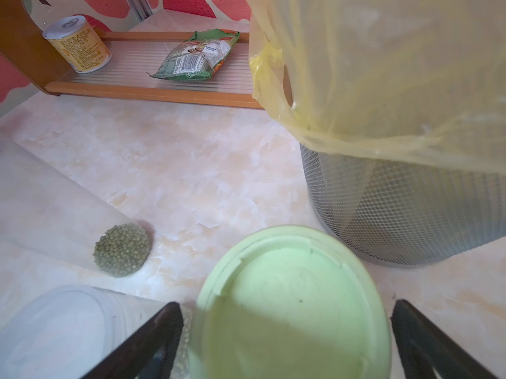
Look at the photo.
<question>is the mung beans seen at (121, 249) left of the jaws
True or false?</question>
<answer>true</answer>
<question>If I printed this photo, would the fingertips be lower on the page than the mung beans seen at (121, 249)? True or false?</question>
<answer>true</answer>
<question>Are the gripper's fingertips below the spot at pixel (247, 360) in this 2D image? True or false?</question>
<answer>false</answer>
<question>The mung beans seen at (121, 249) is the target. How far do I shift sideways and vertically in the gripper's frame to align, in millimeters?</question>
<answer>167 millimeters left; 63 millimeters down</answer>
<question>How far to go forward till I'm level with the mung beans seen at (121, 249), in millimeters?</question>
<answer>110 millimeters</answer>
